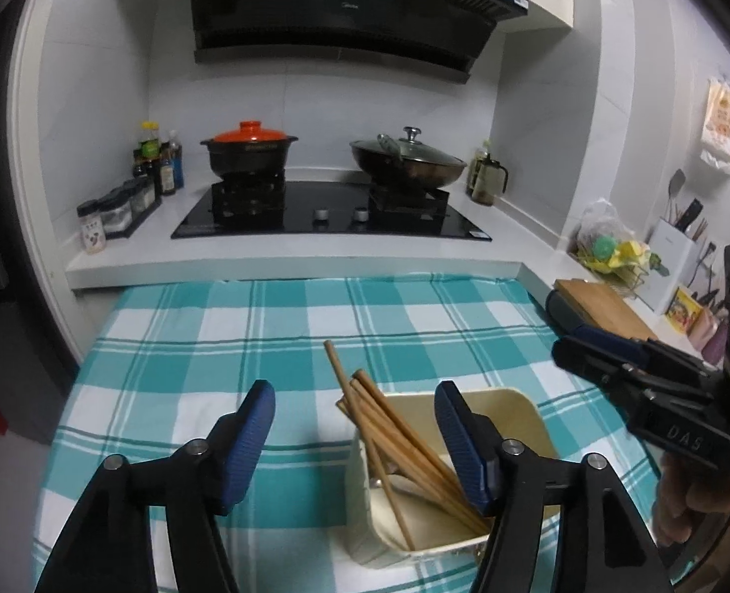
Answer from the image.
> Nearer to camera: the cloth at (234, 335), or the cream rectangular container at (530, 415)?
The cream rectangular container.
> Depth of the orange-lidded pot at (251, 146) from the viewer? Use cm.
~59.9cm.
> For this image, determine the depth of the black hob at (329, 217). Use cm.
~68.2cm.
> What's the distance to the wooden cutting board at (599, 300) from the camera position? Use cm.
~51.2cm.
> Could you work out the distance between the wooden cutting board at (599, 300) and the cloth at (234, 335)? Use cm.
~69.8cm.
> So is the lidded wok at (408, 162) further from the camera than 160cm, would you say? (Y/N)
N.
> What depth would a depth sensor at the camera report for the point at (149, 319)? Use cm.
~41.5cm.
